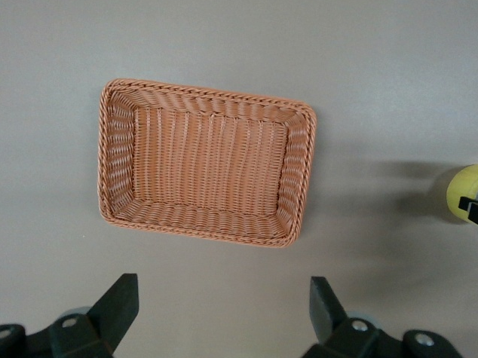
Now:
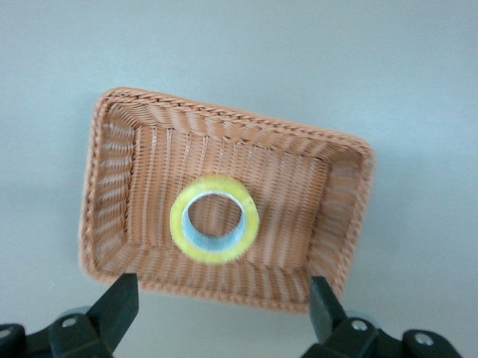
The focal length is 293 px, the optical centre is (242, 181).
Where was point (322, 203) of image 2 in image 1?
[284, 159]
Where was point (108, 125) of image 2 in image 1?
[112, 108]
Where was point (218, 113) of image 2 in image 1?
[189, 91]
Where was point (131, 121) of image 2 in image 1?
[129, 104]
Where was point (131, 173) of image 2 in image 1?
[133, 145]
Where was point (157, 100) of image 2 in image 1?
[144, 86]
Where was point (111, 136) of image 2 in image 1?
[115, 116]
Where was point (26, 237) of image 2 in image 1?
[62, 199]
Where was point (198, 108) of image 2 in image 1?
[174, 89]
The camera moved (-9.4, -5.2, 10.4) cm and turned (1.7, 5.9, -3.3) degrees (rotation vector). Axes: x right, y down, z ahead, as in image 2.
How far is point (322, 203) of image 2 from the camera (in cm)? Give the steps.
Same point in image 1: (284, 159)
Lens distortion: small
Without the rotation = (284, 159) rotated by (-1.7, -5.9, 3.3) degrees = (254, 169)
Disparity in x = 254 - 322 = -68 px
Pixels from centre = 254 - 242 = 12 px
Depth = (focal length * move right - pixels from centre * move ahead) / disparity = (293 * (-9.4) - 12 * 10.4) / (-68) = (-2754.2 - 124.8) / (-68) = -2879 / (-68) = 42.3 cm
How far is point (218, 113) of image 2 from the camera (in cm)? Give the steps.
Same point in image 1: (189, 91)
Lens distortion: small
Without the rotation = (189, 91) rotated by (-1.7, -5.9, 3.3) degrees = (163, 95)
Disparity in x = 163 - 218 = -55 px
Pixels from centre = 163 - 242 = -79 px
Depth = (focal length * move right - pixels from centre * move ahead) / disparity = (293 * (-9.4) - (-79) * 10.4) / (-55) = (-2754.2 - (-821.6)) / (-55) = -1932.6 / (-55) = 35.1 cm
